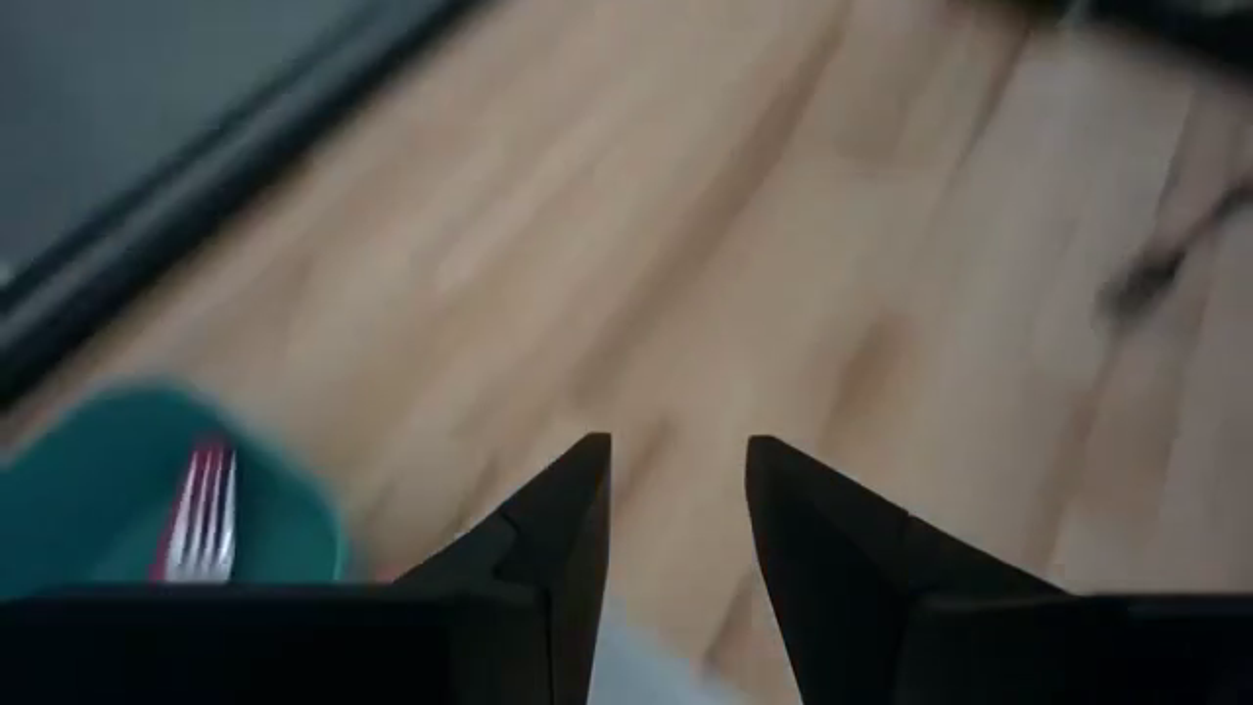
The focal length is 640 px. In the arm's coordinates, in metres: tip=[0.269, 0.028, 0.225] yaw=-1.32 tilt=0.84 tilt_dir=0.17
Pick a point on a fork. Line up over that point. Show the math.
Fork: pixel (198, 559)
Where the gripper would land: (611, 618)
Offset right in the picture ~ -0.197 m
Offset up in the picture ~ 0.022 m
Picture right, in the arm's axes = (cos(yaw), sin(yaw)) = (cos(-1.32), sin(-1.32)) = (0.248, -0.969)
Picture up, in the arm's axes = (-sin(yaw), cos(yaw)) = (0.969, 0.248)
Move = offset right * picture right + offset up * picture up = -0.197 * (0.248, -0.969) + 0.022 * (0.969, 0.248) = (-0.028, 0.196) m
Target = tip + move = (0.269, 0.028) + (-0.028, 0.196) = (0.241, 0.224) m
Distance to move = sqrt((-0.028)**2 + 0.196**2) = 0.198 m
Lined up before moving (within 0.02 m)? 0.198 >= 0.02, so no
